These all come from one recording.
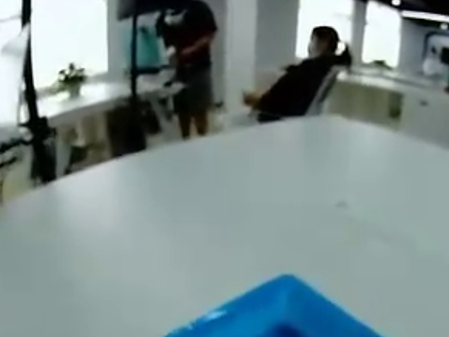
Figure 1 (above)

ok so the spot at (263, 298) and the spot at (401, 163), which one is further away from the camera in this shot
the spot at (401, 163)
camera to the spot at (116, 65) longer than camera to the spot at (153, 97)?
yes
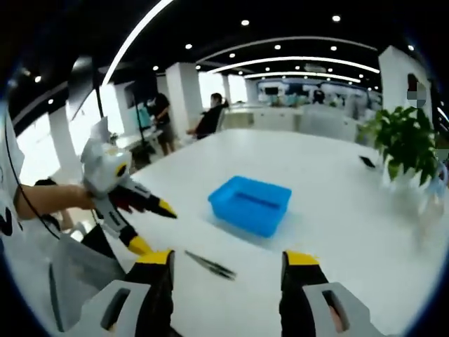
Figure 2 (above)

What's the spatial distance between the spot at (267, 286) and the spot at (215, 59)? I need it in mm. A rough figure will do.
5133mm
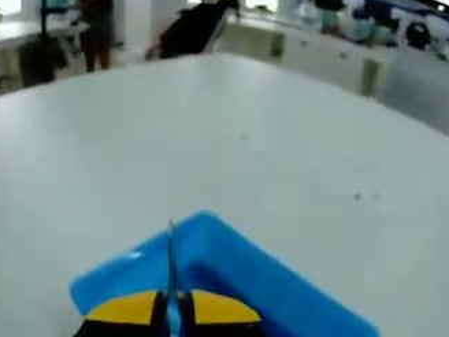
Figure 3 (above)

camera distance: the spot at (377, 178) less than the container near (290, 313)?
no
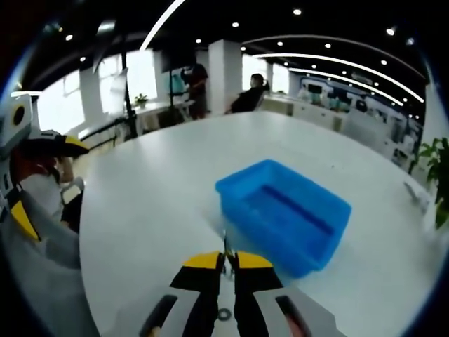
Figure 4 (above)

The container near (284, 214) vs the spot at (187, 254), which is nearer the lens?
the spot at (187, 254)
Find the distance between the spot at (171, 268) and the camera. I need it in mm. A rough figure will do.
154mm
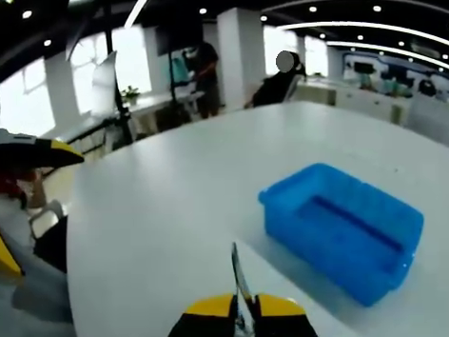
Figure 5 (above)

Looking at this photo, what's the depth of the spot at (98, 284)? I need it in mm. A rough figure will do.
183mm
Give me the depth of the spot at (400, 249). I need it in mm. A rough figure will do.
161mm
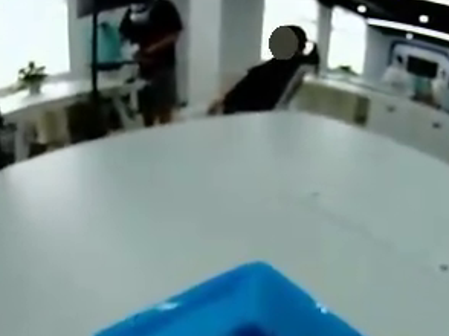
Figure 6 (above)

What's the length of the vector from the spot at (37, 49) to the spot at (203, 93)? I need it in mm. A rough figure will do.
2094mm
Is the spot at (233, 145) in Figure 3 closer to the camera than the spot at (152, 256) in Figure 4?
no
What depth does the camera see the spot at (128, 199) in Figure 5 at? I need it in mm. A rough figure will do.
347mm
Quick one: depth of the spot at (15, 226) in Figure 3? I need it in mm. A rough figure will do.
237mm
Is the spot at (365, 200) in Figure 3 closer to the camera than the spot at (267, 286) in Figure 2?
no
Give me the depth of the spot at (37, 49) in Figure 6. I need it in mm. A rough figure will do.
3205mm
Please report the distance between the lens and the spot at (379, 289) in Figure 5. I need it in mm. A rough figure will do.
108mm
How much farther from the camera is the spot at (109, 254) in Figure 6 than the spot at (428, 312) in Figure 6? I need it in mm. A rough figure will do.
66mm
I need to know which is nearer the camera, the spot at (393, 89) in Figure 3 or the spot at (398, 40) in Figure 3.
the spot at (393, 89) in Figure 3
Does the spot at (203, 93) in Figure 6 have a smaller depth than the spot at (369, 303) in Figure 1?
no
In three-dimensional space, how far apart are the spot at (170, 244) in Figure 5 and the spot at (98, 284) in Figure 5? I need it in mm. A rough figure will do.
113mm
